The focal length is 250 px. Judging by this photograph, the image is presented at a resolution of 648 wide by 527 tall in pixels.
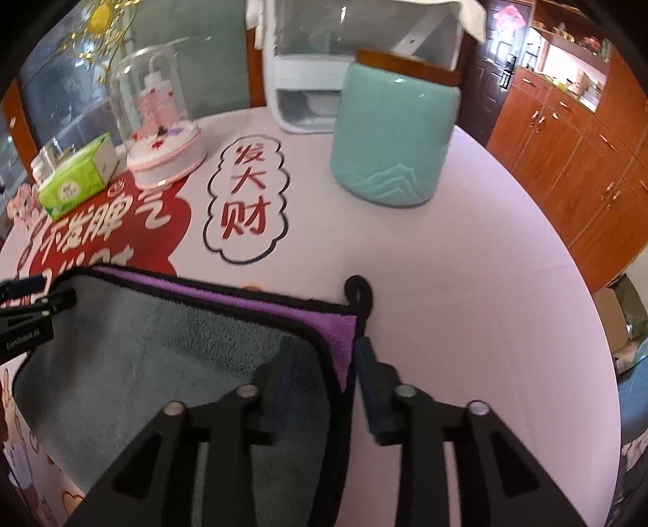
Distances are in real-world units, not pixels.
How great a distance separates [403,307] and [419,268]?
0.039 metres

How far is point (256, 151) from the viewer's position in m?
0.271

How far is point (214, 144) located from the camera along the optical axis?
286 mm

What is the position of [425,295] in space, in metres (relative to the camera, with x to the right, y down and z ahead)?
(0.075, 0.012, 0.173)

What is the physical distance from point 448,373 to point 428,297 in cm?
5.8

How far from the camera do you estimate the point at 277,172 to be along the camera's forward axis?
0.803ft

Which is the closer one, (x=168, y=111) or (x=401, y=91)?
(x=401, y=91)

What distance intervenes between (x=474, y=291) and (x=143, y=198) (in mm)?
356

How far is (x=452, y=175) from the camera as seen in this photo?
0.874 feet

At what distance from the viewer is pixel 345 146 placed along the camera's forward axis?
19.6 cm

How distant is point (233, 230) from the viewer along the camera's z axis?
19.9 cm

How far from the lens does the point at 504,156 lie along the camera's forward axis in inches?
51.17

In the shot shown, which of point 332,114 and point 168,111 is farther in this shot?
point 332,114

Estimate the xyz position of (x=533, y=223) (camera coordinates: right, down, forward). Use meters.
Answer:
(0.276, -0.073, 0.236)

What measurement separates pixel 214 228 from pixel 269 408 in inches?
6.79

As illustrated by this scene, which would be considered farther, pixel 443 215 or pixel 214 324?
pixel 443 215

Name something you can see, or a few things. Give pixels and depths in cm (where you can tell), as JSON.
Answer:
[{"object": "teal jar", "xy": [393, 142], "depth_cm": 16.4}, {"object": "white appliance", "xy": [324, 61]}]

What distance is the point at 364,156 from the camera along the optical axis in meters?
0.187
